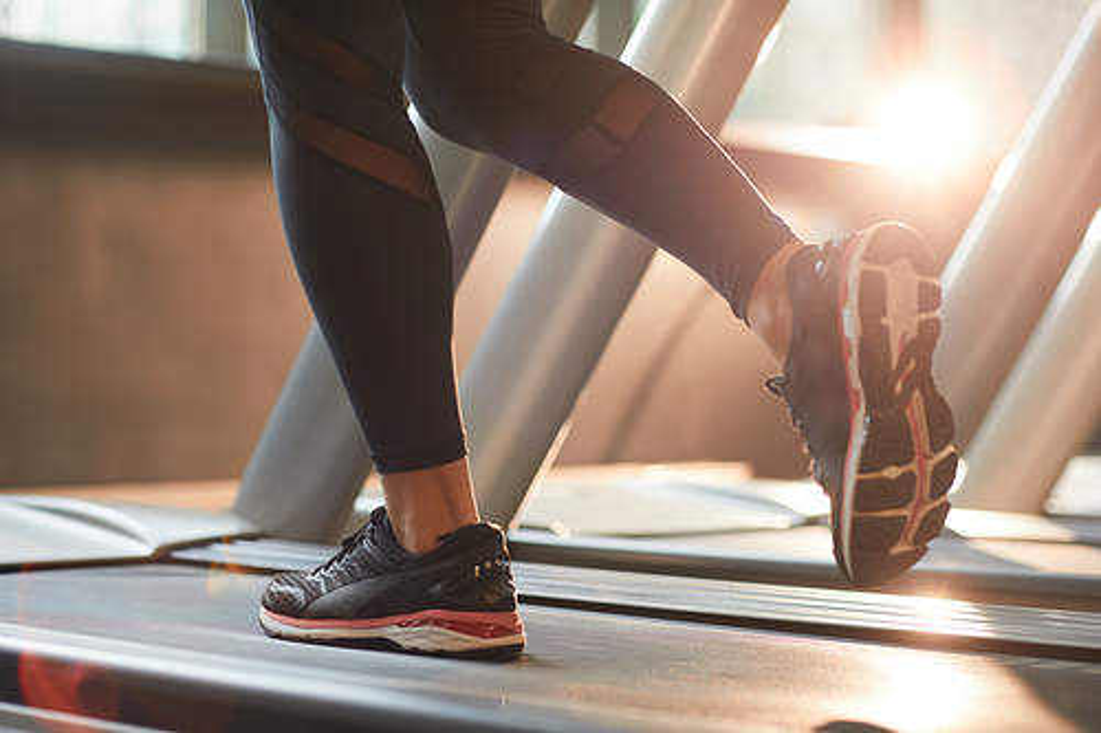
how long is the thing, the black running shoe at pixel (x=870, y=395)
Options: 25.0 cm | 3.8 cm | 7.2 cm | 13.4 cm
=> 25.0 cm
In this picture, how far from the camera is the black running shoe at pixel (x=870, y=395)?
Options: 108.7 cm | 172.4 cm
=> 108.7 cm
